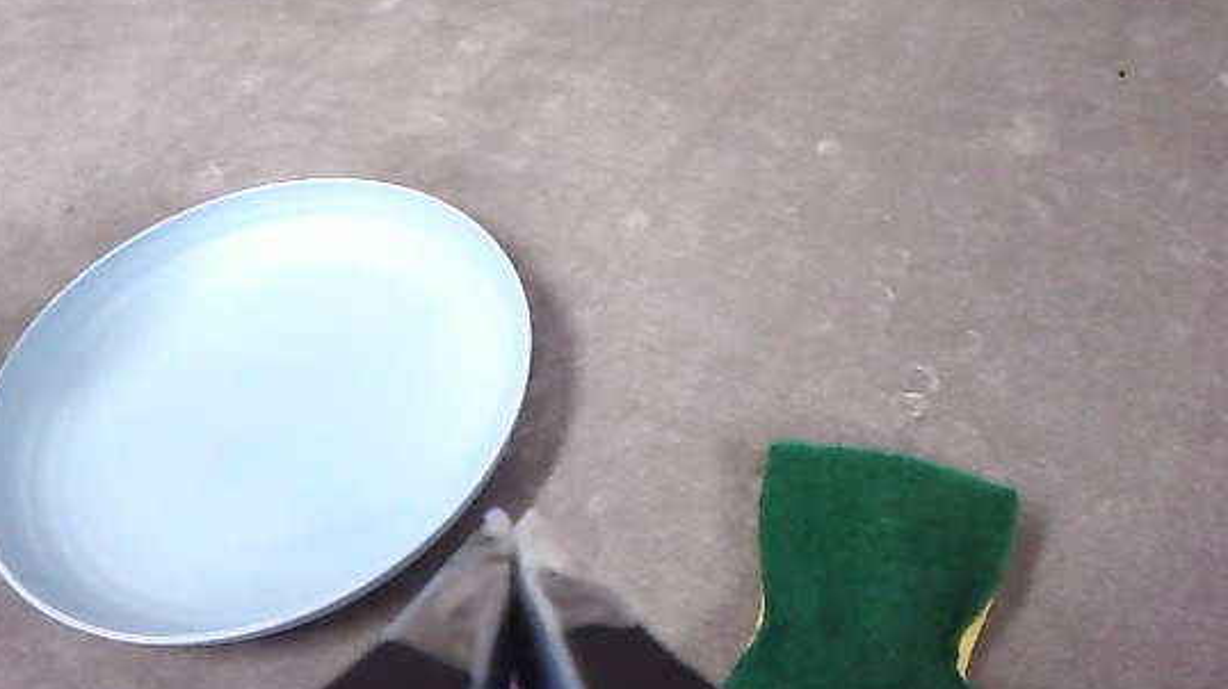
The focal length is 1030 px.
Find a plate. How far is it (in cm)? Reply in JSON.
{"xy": [265, 398], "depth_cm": 38.0}
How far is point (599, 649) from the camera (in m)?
0.10
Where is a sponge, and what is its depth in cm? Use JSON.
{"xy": [886, 546], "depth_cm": 27.3}
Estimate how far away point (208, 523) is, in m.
0.35
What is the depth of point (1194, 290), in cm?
34.8
